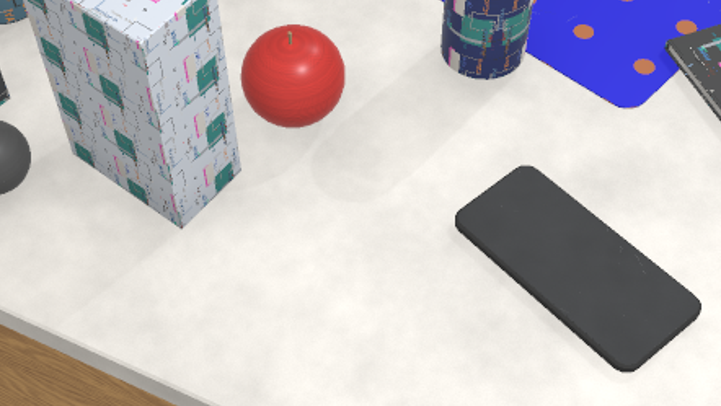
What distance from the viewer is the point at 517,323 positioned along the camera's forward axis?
0.725m

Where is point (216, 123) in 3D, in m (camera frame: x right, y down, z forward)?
(-0.092, -0.051, 0.728)

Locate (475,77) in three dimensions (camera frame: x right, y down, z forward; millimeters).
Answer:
(81, -90, 830)

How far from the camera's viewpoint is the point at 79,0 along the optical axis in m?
0.635

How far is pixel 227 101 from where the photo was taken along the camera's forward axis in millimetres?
726

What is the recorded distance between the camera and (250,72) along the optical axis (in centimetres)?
77.5

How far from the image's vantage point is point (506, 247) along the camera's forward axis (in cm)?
74.7

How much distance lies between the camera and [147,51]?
624 millimetres

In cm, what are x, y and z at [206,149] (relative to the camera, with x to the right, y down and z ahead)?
(-9.9, -3.5, 73.5)

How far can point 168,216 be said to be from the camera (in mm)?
762

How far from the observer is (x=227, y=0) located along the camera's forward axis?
889 millimetres

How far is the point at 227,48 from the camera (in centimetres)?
86.0
